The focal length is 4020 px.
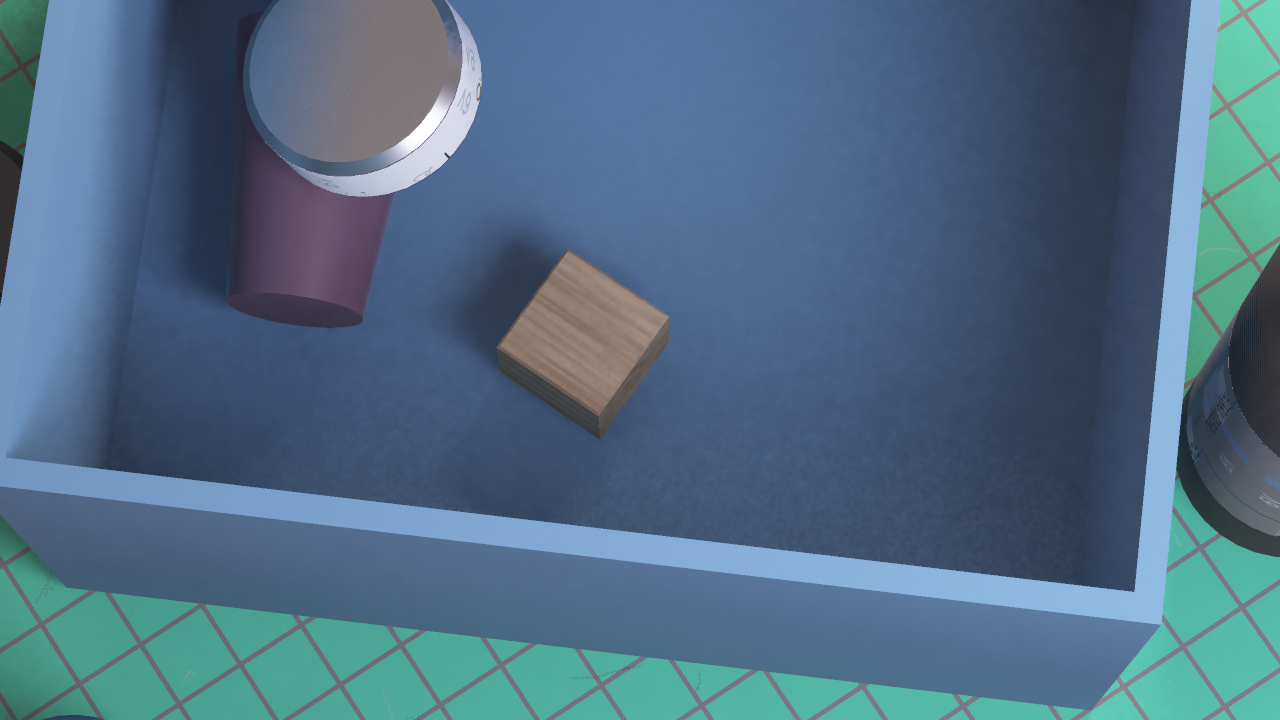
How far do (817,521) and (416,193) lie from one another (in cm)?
20.6

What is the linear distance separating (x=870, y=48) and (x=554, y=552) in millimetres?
345

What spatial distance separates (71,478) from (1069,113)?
18.15 inches

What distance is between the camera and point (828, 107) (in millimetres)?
1600

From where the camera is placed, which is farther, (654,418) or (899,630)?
(654,418)

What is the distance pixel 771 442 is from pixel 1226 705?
0.666 feet

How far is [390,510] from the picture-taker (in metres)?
1.346

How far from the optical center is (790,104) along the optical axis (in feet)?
5.252

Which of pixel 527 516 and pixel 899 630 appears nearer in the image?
pixel 899 630

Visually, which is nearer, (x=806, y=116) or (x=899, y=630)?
(x=899, y=630)

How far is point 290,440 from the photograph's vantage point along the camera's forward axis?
1.572m

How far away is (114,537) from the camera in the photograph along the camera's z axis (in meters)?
1.426

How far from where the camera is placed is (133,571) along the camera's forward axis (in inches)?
59.06

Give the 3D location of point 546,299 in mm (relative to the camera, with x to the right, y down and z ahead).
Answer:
(-36, -23, 1535)

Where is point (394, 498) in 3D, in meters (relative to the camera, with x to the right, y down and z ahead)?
(-0.096, 0.054, 1.567)

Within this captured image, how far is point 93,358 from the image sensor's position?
4.935 ft

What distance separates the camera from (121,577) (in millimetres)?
1519
